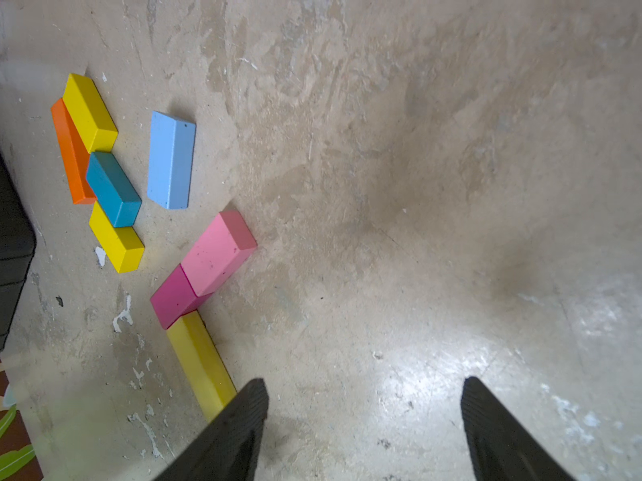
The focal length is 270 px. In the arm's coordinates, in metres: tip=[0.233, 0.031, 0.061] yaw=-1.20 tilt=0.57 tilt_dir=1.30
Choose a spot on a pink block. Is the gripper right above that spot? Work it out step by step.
Pink block: pixel (225, 244)
Spot straight below the gripper: (409, 329)
Error right in the picture ≈ -0.117 m
Error up in the picture ≈ 0.036 m
Picture right, in the arm's axes = (cos(yaw), sin(yaw)) = (cos(-1.20), sin(-1.20)) = (0.362, -0.932)
Picture up, in the arm's axes = (-sin(yaw), cos(yaw)) = (0.932, 0.362)
Move = error right · picture right + error up · picture up = -0.117 · (0.362, -0.932) + 0.036 · (0.932, 0.362) = (-0.009, 0.122) m
Target = tip + move = (0.233, 0.031) + (-0.009, 0.122) = (0.224, 0.153) m
Length of the move = √((-0.009)² + 0.122²) = 0.122 m
Lined up (within 0.02 m)? 0.122 ≥ 0.02, so no
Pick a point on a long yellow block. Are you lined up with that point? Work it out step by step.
Long yellow block: pixel (86, 107)
Spot straight below the gripper: (409, 329)
Error right in the picture ≈ -0.281 m
Error up in the picture ≈ 0.135 m
Picture right, in the arm's axes = (cos(yaw), sin(yaw)) = (cos(-1.20), sin(-1.20)) = (0.362, -0.932)
Picture up, in the arm's axes = (-sin(yaw), cos(yaw)) = (0.932, 0.362)
Move = error right · picture right + error up · picture up = -0.281 · (0.362, -0.932) + 0.135 · (0.932, 0.362) = (0.024, 0.311) m
Target = tip + move = (0.233, 0.031) + (0.024, 0.311) = (0.257, 0.342) m
Length of the move = √(0.024² + 0.311²) = 0.312 m
Lined up (within 0.02 m)? 0.312 ≥ 0.02, so no
